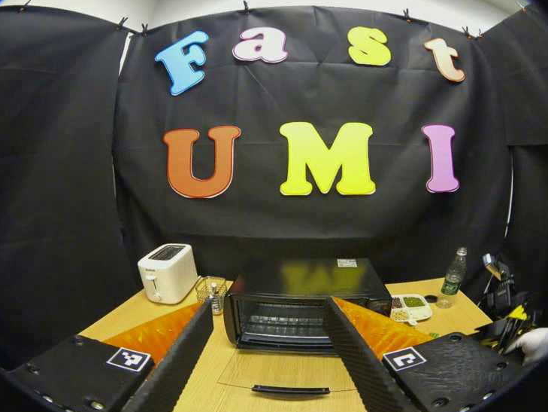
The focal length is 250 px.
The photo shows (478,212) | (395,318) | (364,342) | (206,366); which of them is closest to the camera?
(364,342)

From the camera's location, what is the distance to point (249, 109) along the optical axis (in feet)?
2.533

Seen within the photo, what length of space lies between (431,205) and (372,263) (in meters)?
0.314

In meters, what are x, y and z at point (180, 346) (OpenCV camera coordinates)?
(-0.042, 0.072, 0.084)

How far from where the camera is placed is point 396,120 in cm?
71.7

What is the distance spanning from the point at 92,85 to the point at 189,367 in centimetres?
103.3

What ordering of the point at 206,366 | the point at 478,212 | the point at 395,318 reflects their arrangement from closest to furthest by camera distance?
the point at 206,366 → the point at 395,318 → the point at 478,212

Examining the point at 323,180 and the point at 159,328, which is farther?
the point at 323,180

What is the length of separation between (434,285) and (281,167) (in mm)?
691

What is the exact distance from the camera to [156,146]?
79.7cm

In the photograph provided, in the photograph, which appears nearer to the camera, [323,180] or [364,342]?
[364,342]

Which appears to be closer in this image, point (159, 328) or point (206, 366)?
point (159, 328)

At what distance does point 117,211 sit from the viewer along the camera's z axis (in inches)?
31.22

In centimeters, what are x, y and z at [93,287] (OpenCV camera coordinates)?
(-68.0, 35.5, 66.6)

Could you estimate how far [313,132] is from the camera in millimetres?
752

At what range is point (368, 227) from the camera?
2.477ft

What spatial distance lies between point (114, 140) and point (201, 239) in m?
0.578

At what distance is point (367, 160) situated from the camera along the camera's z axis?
743mm

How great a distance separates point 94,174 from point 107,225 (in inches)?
8.82

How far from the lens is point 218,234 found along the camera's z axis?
0.807 m

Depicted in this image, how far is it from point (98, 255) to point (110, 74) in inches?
32.53

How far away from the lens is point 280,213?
78.3cm

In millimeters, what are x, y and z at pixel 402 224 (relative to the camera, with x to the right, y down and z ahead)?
(441, 73, 738)
